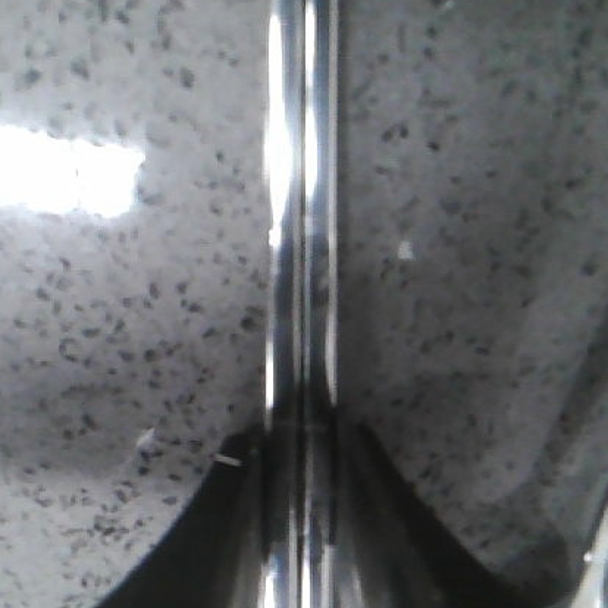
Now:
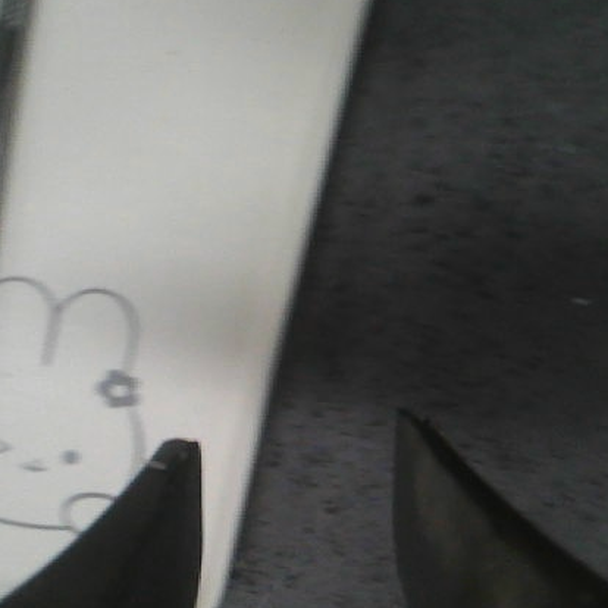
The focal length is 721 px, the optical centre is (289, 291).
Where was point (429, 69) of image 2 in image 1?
out of view
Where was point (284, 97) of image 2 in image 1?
out of view
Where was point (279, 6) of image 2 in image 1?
out of view
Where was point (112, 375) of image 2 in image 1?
out of view
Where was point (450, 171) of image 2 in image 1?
out of view
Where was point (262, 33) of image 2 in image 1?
out of view
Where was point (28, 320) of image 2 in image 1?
out of view
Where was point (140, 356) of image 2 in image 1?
out of view
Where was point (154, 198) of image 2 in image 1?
out of view
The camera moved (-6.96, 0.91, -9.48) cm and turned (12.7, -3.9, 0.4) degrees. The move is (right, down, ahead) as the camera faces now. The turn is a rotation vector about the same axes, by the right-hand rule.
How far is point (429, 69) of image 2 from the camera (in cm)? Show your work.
Same point in image 1: out of view, so can't triangulate
Depth by eye ~ 19.3 cm
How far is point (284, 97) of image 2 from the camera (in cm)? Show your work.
Same point in image 1: out of view, so can't triangulate
Depth by eye ~ 19.1 cm
